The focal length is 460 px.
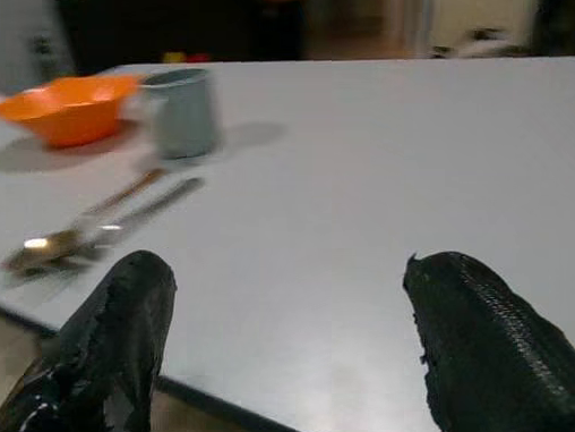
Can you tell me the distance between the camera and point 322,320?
248mm

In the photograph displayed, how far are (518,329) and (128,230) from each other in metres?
0.32

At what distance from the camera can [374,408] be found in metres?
0.20

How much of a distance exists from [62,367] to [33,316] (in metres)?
0.25

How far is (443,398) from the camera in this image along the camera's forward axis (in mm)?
84

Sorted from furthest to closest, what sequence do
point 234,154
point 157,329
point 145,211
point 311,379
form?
1. point 234,154
2. point 145,211
3. point 311,379
4. point 157,329

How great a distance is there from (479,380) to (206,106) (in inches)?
16.47

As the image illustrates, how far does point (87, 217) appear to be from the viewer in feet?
1.21

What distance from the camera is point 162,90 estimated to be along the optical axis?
42.2cm

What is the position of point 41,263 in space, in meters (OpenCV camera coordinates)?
(-0.171, 0.033, 0.308)

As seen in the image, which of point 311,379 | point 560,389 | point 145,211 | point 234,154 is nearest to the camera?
point 560,389

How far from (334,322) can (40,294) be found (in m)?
0.19

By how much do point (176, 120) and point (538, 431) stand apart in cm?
41.7

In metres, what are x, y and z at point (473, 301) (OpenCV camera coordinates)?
(0.031, 0.014, 0.078)

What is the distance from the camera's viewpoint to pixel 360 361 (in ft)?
0.73

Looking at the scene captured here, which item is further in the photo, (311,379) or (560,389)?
(311,379)

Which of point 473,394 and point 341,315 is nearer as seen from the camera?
point 473,394

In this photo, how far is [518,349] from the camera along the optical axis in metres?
0.07

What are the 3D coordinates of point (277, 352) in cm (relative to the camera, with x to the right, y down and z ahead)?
(-0.5, 6.9, 23.3)

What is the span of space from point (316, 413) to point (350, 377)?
2.6 centimetres

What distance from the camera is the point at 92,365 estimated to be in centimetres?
6.1

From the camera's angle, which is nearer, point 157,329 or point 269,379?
point 157,329

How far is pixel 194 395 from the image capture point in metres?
0.21
